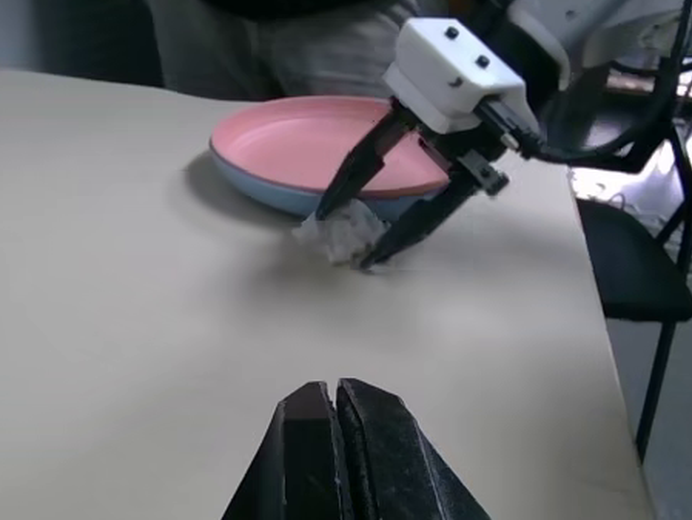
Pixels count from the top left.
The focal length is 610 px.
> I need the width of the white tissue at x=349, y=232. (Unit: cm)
3.6cm
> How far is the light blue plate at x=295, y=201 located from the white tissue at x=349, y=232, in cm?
5.1cm
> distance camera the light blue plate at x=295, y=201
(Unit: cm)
38.3cm
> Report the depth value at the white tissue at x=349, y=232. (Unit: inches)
13.8in
